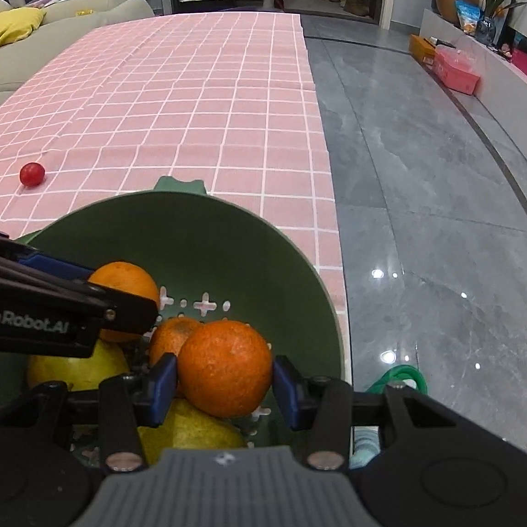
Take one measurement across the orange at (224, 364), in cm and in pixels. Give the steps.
Actual span: about 4.0 cm
Opposite edges: (224, 320), (224, 417)
Span in pixels = 417 - 320 = 97 px
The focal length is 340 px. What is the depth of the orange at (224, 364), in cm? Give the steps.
Depth = focal length * actual span / span in pixels = 340 * 4.0 / 97 = 14.0 cm
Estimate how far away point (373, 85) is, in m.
1.292
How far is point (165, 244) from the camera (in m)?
0.217
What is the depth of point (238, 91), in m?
0.427
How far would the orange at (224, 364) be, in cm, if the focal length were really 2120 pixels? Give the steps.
Depth = focal length * actual span / span in pixels = 2120 * 4.0 / 97 = 87.4 cm
